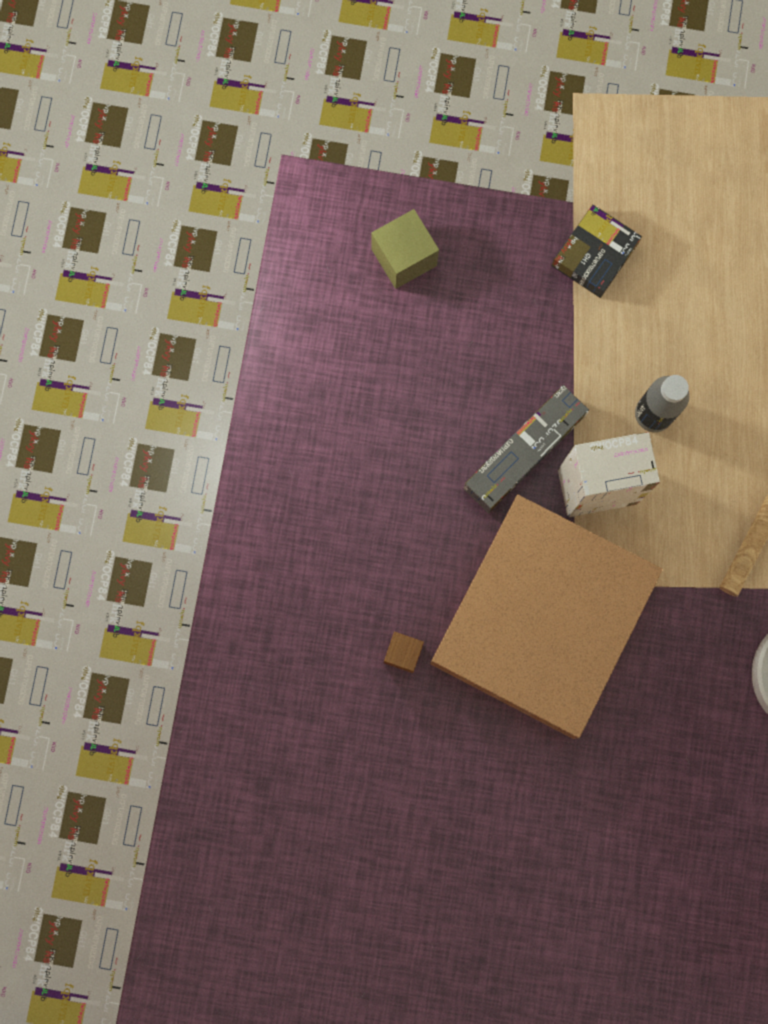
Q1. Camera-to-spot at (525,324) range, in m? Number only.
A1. 1.91

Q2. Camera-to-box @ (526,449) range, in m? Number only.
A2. 1.84

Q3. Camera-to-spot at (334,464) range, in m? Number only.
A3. 1.88

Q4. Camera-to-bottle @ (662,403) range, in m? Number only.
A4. 1.78

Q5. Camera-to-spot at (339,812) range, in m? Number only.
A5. 1.81

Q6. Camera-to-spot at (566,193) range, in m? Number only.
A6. 2.72

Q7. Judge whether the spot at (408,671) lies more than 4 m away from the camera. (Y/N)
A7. N

